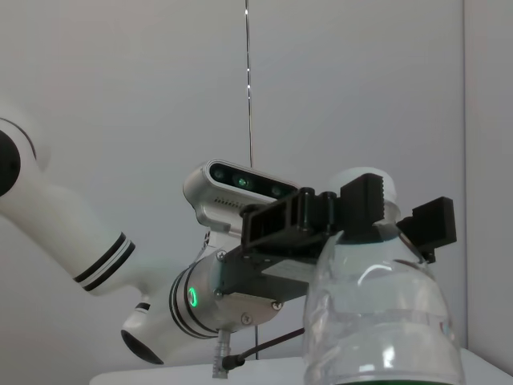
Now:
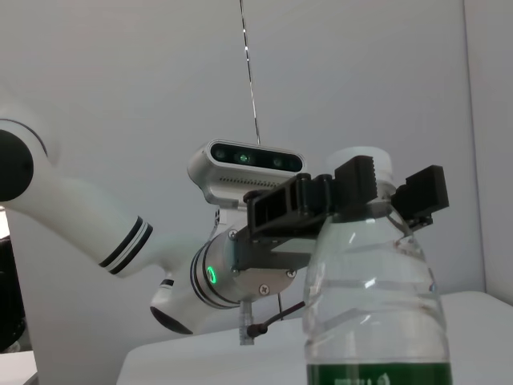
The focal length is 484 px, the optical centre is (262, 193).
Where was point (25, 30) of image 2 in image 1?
[28, 37]
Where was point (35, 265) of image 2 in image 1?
[6, 276]
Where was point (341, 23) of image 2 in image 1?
[344, 64]
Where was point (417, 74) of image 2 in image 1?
[414, 121]
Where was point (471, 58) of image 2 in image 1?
[468, 111]
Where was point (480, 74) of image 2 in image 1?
[476, 128]
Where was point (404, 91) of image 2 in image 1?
[400, 136]
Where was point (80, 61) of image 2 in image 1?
[80, 73]
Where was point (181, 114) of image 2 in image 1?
[176, 136]
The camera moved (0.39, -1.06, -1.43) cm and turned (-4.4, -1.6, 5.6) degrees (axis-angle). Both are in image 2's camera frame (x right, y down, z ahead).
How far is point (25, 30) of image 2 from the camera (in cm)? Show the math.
Same point in image 1: (28, 37)
Lens distortion: small
Corrected for the turn = (28, 37) rotated by (4.4, 1.6, -5.6) degrees = (23, 21)
Parallax in y = 21 - 30 = -9 px, too small to triangulate
Depth by eye ≈ 74.5 cm
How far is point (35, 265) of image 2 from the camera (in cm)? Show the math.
Same point in image 1: (6, 276)
Lens distortion: small
Corrected for the turn = (6, 276) rotated by (4.4, 1.6, -5.6) degrees = (33, 261)
Parallax in y = 261 - 265 = -4 px, too small to triangulate
Depth by eye ≈ 77.5 cm
